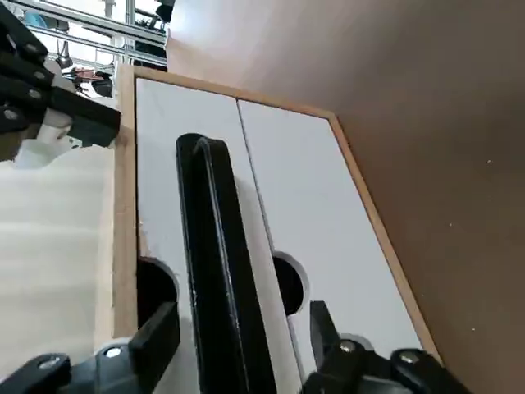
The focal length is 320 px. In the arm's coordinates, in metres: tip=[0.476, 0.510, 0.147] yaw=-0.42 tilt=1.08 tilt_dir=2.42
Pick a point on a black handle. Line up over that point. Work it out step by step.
Black handle: pixel (214, 272)
Where the gripper would land: (246, 309)
Offset right in the picture ~ -0.017 m
Offset up in the picture ~ 0.018 m
Picture right, in the arm's axes = (cos(yaw), sin(yaw)) = (cos(-0.42), sin(-0.42)) = (0.913, -0.408)
Picture up, in the arm's axes = (-sin(yaw), cos(yaw)) = (0.408, 0.913)
Move = offset right * picture right + offset up * picture up = -0.017 * (0.913, -0.408) + 0.018 * (0.408, 0.913) = (-0.008, 0.023) m
New position = tip + move = (0.476, 0.510) + (-0.008, 0.023) = (0.468, 0.533) m
Distance to move = sqrt((-0.008)**2 + 0.023**2) = 0.024 m
Lined up already (within 0.02 m)? 0.024 >= 0.02, so no
